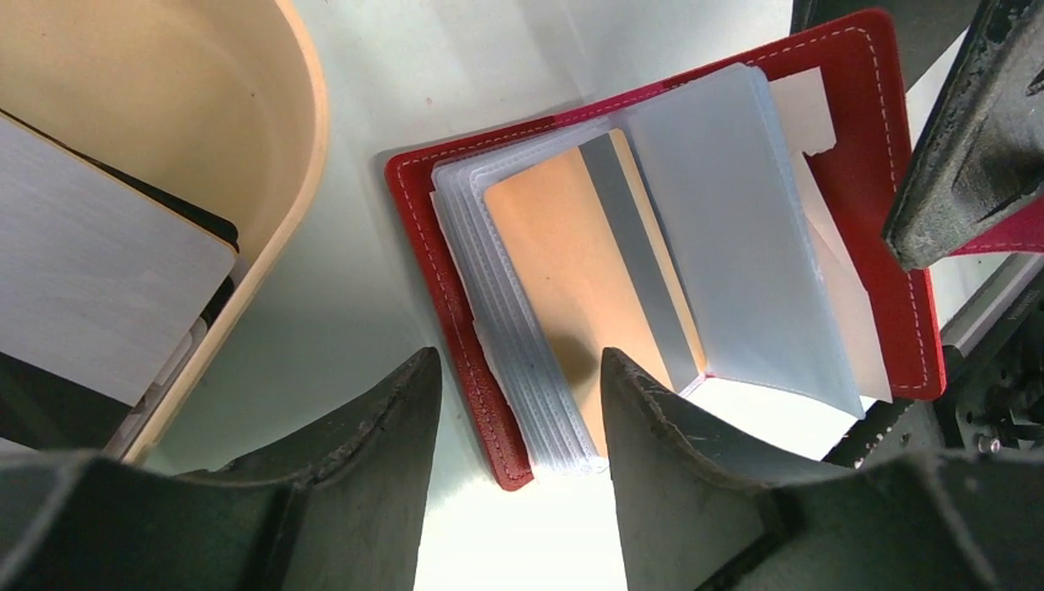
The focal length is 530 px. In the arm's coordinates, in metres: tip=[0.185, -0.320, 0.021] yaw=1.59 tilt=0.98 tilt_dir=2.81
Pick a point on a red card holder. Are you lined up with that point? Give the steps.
Red card holder: at (846, 48)
Going straight down, the gripper lands at: (519, 360)
Offset right in the image ≈ 0.058 m
Offset up in the image ≈ 0.076 m
Image right, in the arm's axes = (cos(yaw), sin(yaw)) = (cos(1.59), sin(1.59)) = (-0.019, 1.000)
Image up, in the arm's axes = (-sin(yaw), cos(yaw)) = (-1.000, -0.019)
Move = offset right * image right + offset up * image up = 0.058 * (-0.019, 1.000) + 0.076 * (-1.000, -0.019) = (-0.077, 0.057) m
Goal = tip + move = (0.185, -0.320) + (-0.077, 0.057) = (0.108, -0.263) m
Distance to move = sqrt((-0.077)^2 + 0.057^2) = 0.096 m
Lined up (within 0.02 m)? 0.096 >= 0.02, so no
